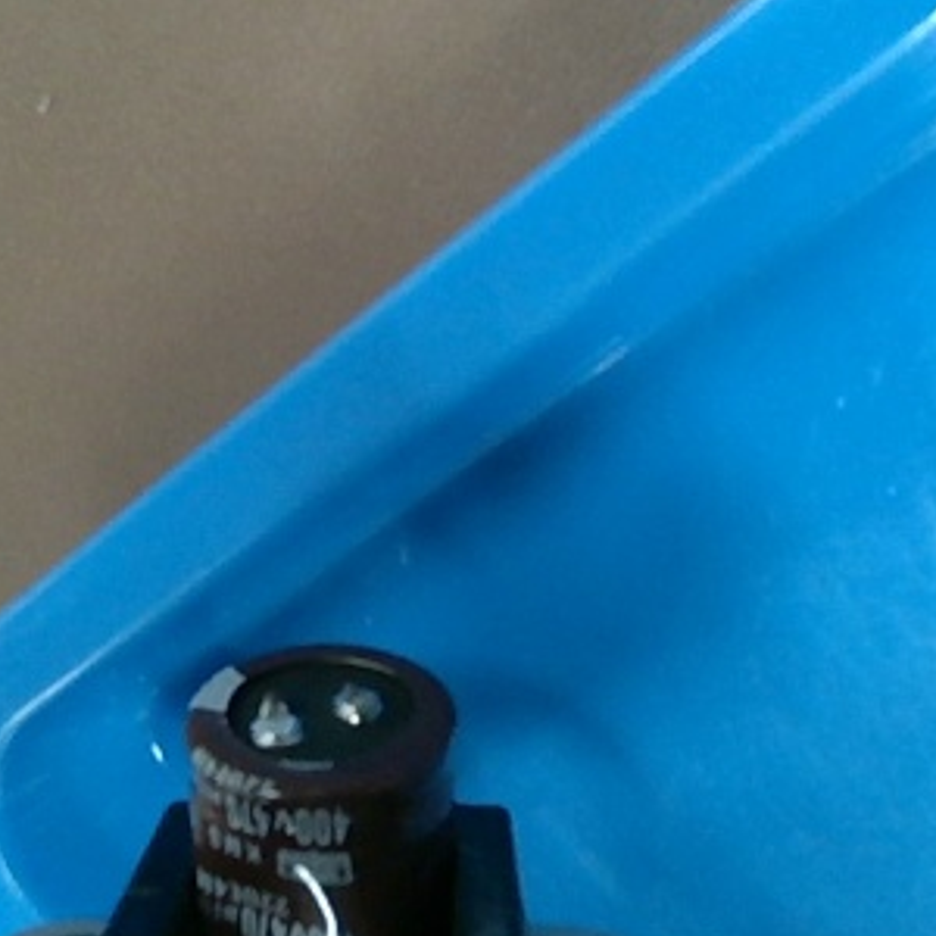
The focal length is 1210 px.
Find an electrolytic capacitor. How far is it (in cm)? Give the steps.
Pixel: (319, 744)
Edge pixels: (207, 921), (447, 921)
Span in the image = 447 - 207 = 240 px
Actual span ~ 2.7 cm
Distance = focal length * actual span / span in the image = 1210 * 2.7 / 240 = 13.6 cm
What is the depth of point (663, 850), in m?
0.17
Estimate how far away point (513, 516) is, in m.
0.16
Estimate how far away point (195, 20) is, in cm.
15.7
